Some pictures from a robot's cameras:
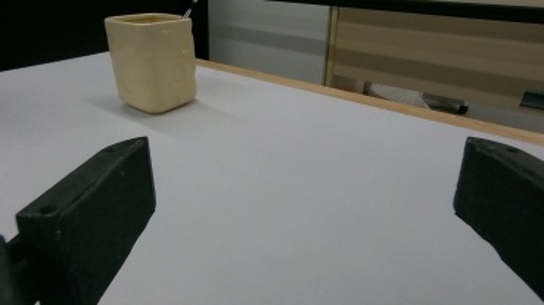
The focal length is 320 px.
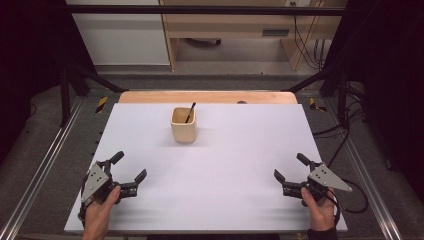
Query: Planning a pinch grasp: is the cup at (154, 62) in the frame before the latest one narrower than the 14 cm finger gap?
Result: Yep.
